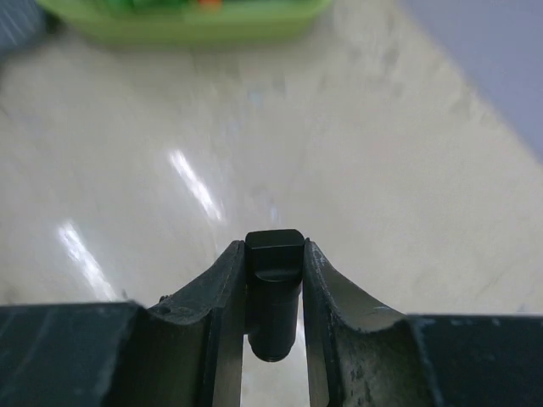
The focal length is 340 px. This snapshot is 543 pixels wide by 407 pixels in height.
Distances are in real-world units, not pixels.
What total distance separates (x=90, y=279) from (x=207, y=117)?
20.8 centimetres

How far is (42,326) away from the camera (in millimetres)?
33

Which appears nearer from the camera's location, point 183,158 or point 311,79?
point 183,158

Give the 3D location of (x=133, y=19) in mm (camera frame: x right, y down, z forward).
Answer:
(-151, -197, 345)

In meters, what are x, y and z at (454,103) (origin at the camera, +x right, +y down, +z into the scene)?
(0.226, -0.135, 0.425)

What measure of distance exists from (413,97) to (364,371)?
0.433 m

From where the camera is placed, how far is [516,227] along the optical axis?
40.4 cm

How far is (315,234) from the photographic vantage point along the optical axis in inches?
14.48

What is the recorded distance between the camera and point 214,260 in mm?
348

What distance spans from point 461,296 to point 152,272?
0.341m

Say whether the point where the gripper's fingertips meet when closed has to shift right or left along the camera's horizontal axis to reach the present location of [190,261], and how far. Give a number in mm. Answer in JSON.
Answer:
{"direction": "left", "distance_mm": 89}

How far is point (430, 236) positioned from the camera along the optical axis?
38.6 cm

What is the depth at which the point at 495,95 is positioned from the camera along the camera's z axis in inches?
17.21

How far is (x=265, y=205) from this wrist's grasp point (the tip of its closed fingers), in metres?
0.218

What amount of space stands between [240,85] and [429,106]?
0.781 ft

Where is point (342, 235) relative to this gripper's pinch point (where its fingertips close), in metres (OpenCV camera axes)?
(0.073, 0.012, 0.222)

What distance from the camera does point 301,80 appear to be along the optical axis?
1.313 feet

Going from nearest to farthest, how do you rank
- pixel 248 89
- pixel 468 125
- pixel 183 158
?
pixel 183 158 < pixel 248 89 < pixel 468 125

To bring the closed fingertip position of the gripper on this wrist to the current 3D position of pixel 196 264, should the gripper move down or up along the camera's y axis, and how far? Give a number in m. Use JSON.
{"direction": "down", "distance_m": 0.039}

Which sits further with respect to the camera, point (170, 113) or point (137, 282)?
point (170, 113)

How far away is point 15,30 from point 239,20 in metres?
0.238

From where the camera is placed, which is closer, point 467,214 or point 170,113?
point 170,113

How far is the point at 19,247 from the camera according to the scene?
1.064ft

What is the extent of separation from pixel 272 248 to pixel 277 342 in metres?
0.049

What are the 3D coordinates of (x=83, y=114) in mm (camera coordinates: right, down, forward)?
(-210, -102, 357)

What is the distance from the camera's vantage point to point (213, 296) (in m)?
0.085

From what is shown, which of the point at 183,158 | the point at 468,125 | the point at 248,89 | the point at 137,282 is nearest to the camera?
the point at 137,282
